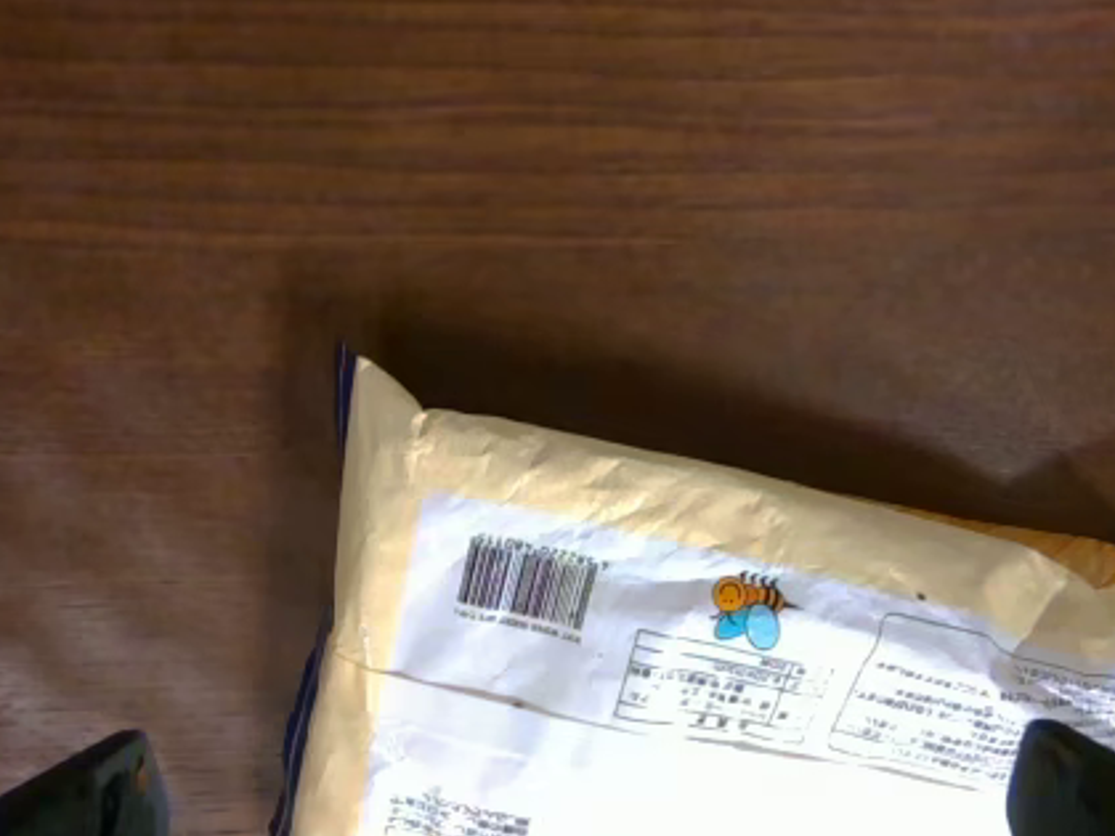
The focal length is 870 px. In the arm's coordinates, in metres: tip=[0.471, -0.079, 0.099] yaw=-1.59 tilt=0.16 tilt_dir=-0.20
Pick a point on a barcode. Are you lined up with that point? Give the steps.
Barcode: pixel (524, 582)
Going straight down, the gripper lands at: (580, 537)
Gap right in the image ≈ -0.011 m
Gap up in the image ≈ -0.009 m
Image right, in the arm's axes = (cos(yaw), sin(yaw)) = (cos(-1.59), sin(-1.59)) = (-0.019, -1.000)
Image up, in the arm's axes = (-sin(yaw), cos(yaw)) = (1.000, -0.019)
Move = gap right · image right + gap up · image up = -0.011 · (-0.019, -1.000) + (-0.009) · (1.000, -0.019) = (-0.009, 0.011) m
Goal = tip + move = (0.471, -0.079) + (-0.009, 0.011) = (0.462, -0.068) m
Distance to move = √((-0.009)² + 0.011²) = 0.014 m
Lined up (within 0.02 m)? 0.014 < 0.02, so yes
